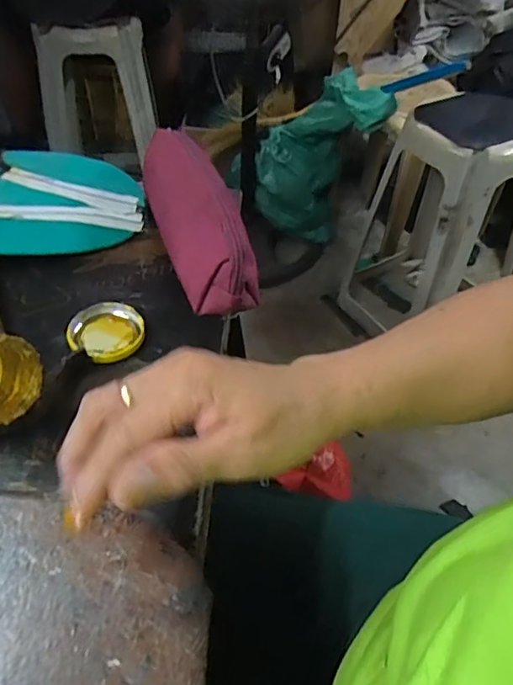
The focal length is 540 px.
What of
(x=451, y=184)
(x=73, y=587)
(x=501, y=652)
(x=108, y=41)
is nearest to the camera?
(x=501, y=652)

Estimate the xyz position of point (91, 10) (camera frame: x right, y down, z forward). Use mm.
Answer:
(-451, -905, 1471)

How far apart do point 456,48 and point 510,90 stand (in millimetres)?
387

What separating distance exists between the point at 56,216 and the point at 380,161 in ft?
5.89

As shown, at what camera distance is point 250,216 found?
1641 mm

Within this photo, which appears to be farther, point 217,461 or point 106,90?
point 106,90

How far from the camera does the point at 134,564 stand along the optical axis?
0.30 metres

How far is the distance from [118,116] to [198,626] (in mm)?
2052

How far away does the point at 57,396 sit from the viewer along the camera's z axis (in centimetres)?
39.3

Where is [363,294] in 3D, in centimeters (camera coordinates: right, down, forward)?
(30.8, -13.7, 155.0)

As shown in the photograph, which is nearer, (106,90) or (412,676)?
(412,676)

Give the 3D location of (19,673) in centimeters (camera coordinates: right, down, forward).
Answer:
(-11.7, 16.3, 26.5)

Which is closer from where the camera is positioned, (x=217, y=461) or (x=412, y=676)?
(x=217, y=461)

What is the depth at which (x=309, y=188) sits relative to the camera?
148.4 centimetres

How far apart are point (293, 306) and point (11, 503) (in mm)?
1285

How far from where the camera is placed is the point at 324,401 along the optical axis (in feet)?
0.89

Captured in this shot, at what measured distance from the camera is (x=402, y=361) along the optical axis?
30.6 cm

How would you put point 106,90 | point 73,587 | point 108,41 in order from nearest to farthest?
point 73,587 → point 108,41 → point 106,90

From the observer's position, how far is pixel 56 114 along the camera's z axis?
5.108ft

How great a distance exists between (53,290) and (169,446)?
0.986ft

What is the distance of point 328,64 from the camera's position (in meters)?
1.74

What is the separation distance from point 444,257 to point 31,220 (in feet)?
3.08

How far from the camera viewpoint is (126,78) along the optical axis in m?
1.52
